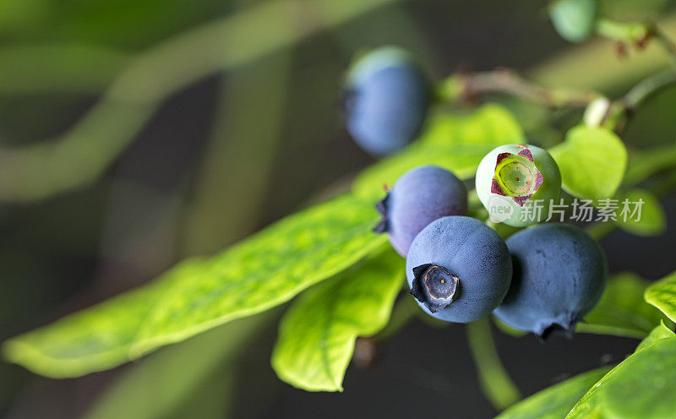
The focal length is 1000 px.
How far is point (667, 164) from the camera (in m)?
0.159
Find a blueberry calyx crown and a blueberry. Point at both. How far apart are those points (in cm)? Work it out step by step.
Blueberry calyx crown: at (516, 176), depth ≈ 11.3 cm
Blueberry: at (553, 279), depth ≈ 12.2 cm
Gap in the image plane ≈ 1.4 cm
Depth gap = 12.2 - 11.3 = 0.9 cm
Total distance = √(gap in the image plane² + depth gap²) = √(1.4² + 0.9²) = 1.7 cm
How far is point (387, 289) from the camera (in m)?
0.144
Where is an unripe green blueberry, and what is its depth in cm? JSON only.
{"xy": [518, 184], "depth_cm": 11.3}
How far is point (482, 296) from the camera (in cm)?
11.8
